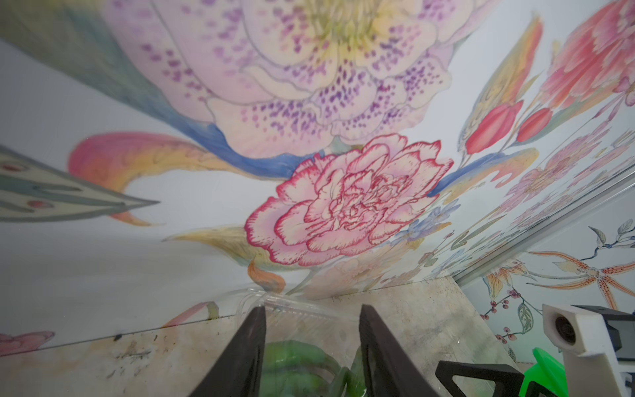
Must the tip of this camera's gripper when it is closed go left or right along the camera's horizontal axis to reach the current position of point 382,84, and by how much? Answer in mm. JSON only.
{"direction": "right", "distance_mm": 27}

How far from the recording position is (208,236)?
0.372ft

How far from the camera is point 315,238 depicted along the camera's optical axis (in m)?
0.162

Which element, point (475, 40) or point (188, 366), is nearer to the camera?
point (475, 40)

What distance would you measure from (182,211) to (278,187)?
4.2 centimetres

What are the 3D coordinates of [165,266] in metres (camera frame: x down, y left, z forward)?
(0.036, 0.078, 0.117)

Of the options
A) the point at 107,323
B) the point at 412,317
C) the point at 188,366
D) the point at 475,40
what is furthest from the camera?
the point at 412,317

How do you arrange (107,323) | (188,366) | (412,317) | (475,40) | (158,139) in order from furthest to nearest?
(412,317) > (188,366) > (107,323) > (475,40) > (158,139)

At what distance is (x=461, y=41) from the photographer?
90 millimetres

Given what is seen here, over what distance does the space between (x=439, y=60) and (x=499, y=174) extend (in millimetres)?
184

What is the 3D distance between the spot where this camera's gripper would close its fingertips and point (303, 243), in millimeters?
67

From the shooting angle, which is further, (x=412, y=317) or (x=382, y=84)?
(x=412, y=317)

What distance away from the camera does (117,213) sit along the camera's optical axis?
84 mm

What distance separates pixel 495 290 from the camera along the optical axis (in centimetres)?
68.7

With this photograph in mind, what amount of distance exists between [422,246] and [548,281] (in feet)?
2.017

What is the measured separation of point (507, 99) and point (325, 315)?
261 mm

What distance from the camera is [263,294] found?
198 millimetres

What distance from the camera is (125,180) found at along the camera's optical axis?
0.076m

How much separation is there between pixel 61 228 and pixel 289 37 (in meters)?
0.100

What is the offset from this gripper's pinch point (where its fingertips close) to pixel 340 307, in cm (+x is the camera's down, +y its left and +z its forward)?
(9.5, -3.6, 20.9)

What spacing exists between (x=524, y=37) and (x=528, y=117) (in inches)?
3.19

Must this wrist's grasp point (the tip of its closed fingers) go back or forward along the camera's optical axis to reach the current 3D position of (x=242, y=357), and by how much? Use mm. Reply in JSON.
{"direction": "back", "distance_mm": 28}

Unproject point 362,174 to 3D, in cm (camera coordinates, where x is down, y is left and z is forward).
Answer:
(-1.0, -2.8, 12.9)

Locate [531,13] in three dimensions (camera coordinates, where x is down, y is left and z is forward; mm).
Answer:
(-72, -93, 95)

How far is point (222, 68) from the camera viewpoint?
0.065m

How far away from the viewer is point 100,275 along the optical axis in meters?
0.104
